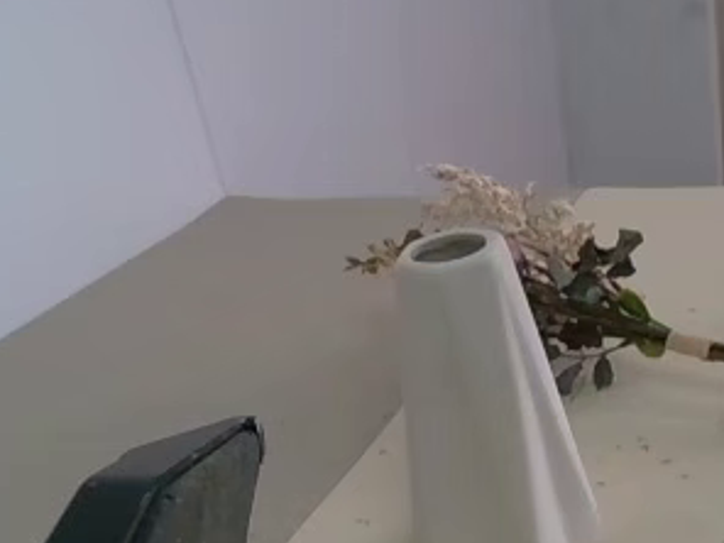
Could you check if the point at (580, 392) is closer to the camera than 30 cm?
No.
